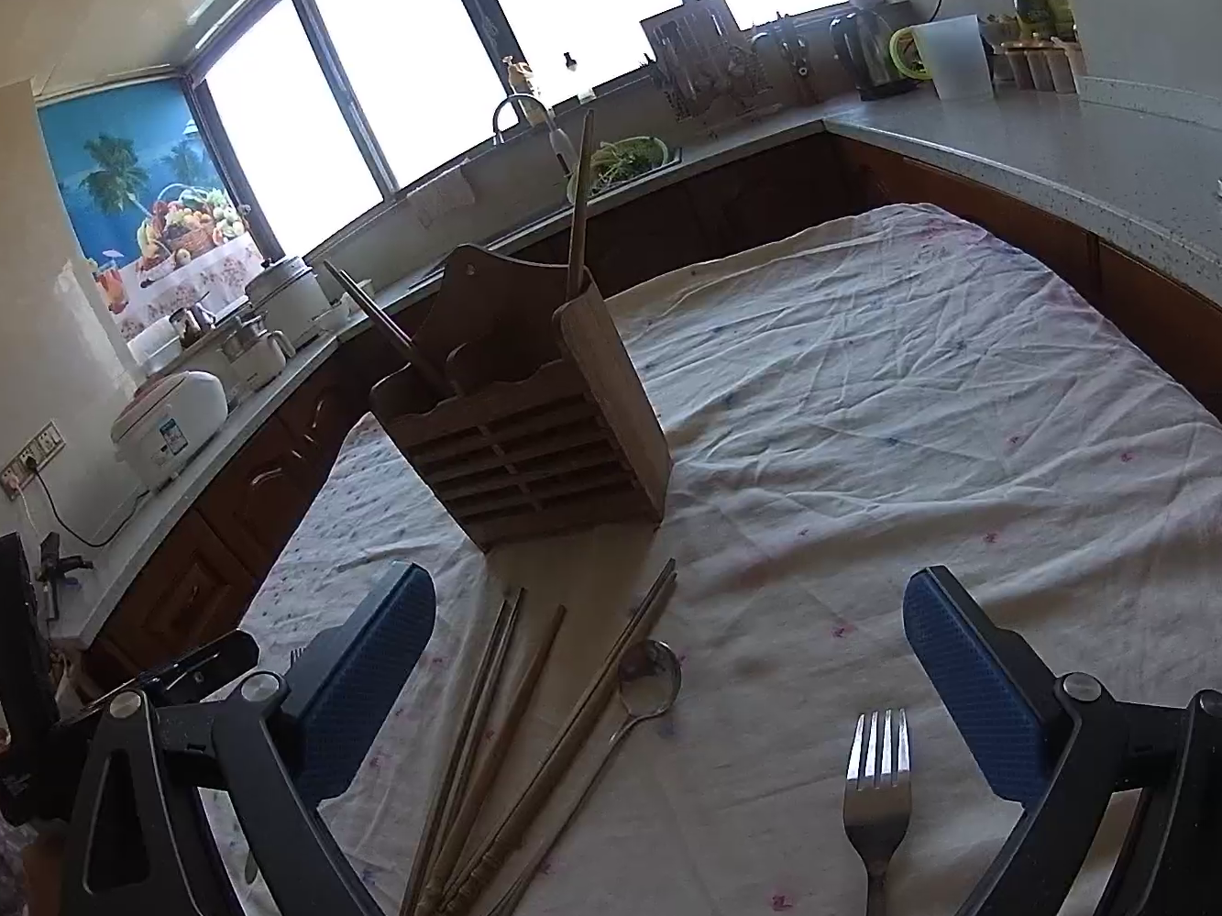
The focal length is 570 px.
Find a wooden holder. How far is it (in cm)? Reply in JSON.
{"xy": [525, 429], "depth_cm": 31.1}
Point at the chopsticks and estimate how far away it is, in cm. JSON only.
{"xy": [507, 737], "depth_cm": 23.5}
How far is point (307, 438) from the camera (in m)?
1.236
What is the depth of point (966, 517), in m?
0.239
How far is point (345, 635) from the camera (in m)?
0.080
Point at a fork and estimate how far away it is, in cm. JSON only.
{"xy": [875, 775], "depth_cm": 15.7}
